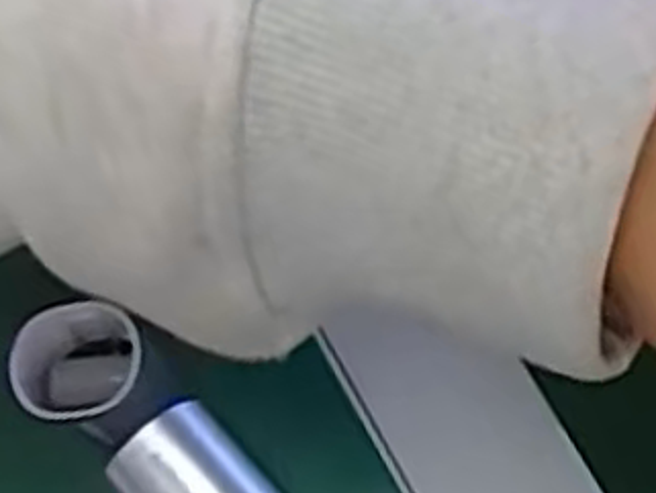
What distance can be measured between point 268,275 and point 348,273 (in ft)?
0.044

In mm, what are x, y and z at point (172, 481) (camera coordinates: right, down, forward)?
(-36, 55, 306)

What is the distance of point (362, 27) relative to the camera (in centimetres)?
19.3

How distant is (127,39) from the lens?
0.192 metres

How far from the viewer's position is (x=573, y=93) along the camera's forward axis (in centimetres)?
18.3

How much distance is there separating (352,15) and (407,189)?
0.087 ft

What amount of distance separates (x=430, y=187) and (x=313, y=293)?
4.4 centimetres

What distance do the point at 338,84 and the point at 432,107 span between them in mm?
15

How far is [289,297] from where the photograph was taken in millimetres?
231

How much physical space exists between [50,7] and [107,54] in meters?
0.010

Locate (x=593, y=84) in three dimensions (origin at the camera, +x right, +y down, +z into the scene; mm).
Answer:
(37, -23, 182)

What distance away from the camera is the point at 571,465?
331 mm

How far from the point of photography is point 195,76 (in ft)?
0.636

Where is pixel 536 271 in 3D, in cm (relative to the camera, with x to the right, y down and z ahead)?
(3.1, 0.4, 19.0)

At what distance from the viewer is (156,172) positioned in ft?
0.656

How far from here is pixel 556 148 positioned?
18.2cm

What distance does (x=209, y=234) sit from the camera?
0.208 meters

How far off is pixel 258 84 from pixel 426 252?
0.035 metres
